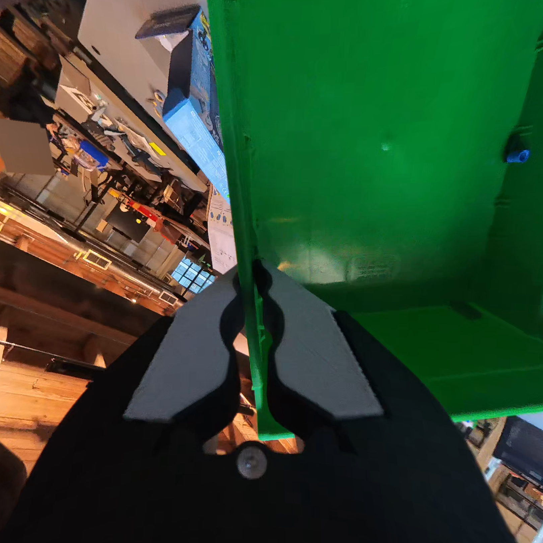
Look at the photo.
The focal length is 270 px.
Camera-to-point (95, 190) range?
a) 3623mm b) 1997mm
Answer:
a)
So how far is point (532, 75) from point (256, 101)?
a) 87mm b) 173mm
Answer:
b)
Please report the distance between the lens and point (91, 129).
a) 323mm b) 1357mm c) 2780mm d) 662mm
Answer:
b)
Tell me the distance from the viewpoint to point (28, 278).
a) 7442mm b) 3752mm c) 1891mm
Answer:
b)
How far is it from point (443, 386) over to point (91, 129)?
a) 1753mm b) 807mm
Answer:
a)
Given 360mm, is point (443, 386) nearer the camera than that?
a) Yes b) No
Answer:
a)
